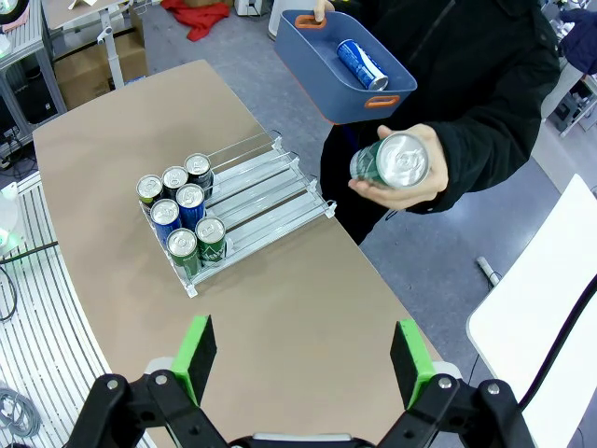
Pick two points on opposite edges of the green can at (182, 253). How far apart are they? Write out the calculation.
Physical size ≈ 4.6 cm
Endpoints: (170, 256), (197, 251)
Size in the image = sqrt((197 - 170)^2 + (256 - 251)^2) = 27 px
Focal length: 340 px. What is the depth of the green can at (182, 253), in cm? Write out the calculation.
Distance from the camera = focal length * physical size / size in the image = 340 * 4.6 / 27 = 57.9 cm
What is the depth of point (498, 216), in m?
2.155
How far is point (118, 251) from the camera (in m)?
0.652
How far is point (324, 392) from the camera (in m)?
0.610
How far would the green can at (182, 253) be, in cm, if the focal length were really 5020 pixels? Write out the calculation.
Distance from the camera = focal length * physical size / size in the image = 5020 * 4.6 / 27 = 855.3 cm
